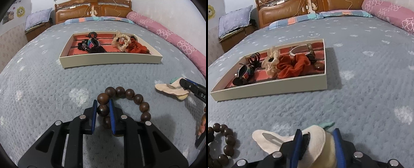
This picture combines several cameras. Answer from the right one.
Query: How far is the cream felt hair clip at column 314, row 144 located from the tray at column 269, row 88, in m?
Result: 0.172 meters
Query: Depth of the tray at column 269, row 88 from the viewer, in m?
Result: 0.238 meters
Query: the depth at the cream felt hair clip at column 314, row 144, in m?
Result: 0.096 meters
